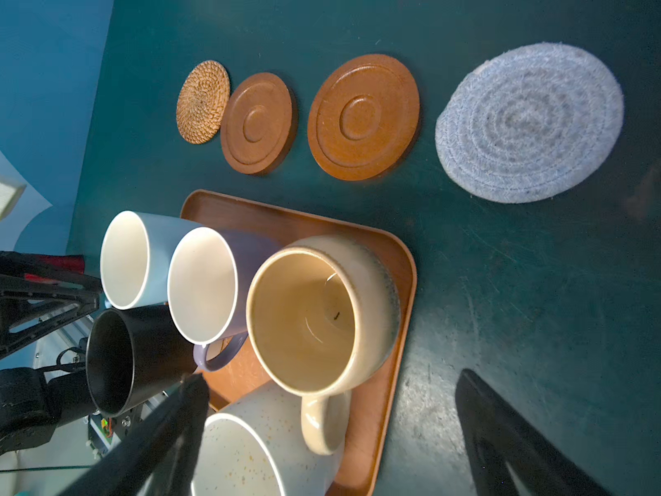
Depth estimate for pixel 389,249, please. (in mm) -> 242mm.
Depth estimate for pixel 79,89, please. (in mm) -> 509mm.
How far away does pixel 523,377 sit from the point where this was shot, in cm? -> 19.8cm.
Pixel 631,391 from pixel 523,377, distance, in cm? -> 5.3cm.
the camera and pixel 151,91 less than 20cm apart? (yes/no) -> No.
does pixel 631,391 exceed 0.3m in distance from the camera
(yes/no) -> No.
